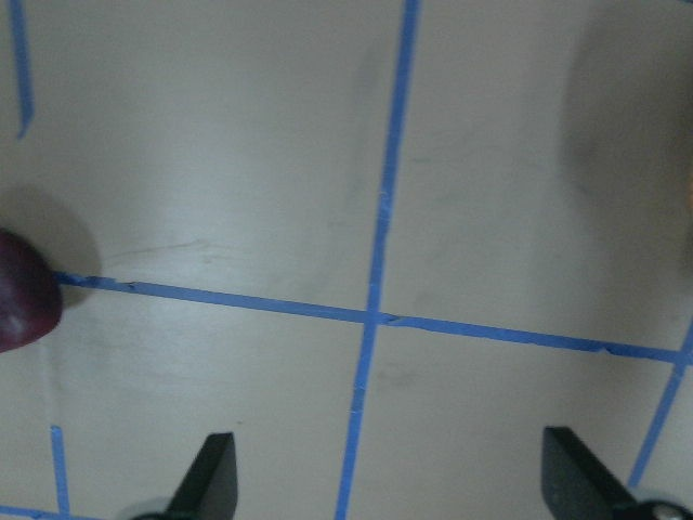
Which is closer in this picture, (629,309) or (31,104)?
(31,104)

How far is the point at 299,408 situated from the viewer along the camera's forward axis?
1.324 feet

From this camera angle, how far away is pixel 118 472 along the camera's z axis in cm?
43.2

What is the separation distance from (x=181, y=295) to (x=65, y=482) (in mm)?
220

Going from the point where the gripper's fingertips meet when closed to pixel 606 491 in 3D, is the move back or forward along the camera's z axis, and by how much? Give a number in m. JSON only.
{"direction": "back", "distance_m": 0.049}

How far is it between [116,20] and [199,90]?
2.49 inches

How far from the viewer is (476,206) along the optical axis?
0.342m

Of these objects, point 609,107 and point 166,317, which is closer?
point 609,107

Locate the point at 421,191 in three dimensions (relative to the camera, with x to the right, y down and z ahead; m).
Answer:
(0.049, -0.046, 0.339)

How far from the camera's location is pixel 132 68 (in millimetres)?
318

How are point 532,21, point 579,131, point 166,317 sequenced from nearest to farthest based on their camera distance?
point 532,21
point 579,131
point 166,317

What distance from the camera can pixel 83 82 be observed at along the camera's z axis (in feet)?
1.056

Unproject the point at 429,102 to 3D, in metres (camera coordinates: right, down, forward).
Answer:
(0.051, -0.100, 0.320)

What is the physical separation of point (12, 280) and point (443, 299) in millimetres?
289

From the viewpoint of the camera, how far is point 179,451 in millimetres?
422

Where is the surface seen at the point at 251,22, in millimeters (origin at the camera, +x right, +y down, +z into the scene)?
(-59, -145, 307)

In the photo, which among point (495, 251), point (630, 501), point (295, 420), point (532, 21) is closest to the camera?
point (630, 501)

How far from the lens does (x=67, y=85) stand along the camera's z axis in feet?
1.059

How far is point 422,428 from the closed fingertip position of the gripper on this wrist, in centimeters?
26.2

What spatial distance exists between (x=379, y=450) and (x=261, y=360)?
0.125 metres

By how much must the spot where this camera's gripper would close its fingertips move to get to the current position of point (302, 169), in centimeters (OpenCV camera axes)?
(-4.3, -11.8, 17.7)

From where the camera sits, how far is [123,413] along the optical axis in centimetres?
41.0

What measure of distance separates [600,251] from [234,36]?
0.282m

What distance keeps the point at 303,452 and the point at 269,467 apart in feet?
0.112

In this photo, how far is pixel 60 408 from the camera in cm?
41.1

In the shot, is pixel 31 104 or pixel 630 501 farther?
pixel 31 104

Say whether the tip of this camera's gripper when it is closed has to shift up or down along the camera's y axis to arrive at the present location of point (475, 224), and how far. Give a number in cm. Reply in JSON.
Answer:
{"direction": "up", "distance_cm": 8.2}
